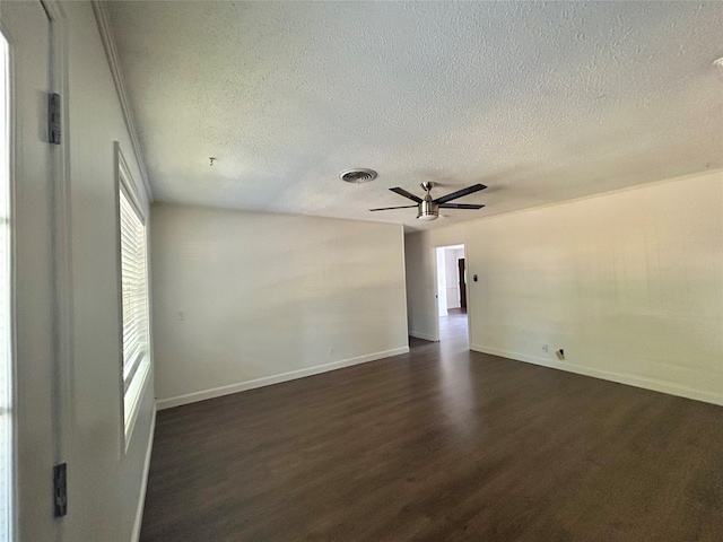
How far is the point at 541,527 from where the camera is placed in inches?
65.6

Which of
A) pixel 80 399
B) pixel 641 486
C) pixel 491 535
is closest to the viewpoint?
pixel 80 399

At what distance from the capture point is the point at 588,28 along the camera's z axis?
1221 millimetres

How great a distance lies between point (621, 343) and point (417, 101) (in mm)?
4041

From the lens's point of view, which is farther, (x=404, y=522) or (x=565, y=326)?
(x=565, y=326)

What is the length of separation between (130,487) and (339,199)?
119 inches

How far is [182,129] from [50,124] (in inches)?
54.4

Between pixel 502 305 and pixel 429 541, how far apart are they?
405cm

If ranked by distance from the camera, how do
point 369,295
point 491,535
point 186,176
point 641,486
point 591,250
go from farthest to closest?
point 369,295 → point 591,250 → point 186,176 → point 641,486 → point 491,535

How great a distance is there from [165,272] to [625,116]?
443 centimetres

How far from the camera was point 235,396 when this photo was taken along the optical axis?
3662mm

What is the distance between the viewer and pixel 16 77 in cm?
58

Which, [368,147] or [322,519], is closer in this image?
[322,519]

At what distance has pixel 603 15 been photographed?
3.82ft

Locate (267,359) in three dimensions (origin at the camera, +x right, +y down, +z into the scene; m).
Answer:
(-1.30, 1.22, 4.04)

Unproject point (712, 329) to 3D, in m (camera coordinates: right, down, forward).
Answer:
(3.66, 0.61, 3.07)

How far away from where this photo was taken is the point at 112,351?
1.26 m

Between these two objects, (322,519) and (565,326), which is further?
(565,326)

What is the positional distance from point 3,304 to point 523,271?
17.2ft

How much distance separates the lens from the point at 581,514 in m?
1.75

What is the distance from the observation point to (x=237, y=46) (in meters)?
1.26

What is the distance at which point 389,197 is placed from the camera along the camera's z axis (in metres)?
3.60

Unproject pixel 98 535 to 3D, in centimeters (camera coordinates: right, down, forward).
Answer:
(-87, 88, 97)
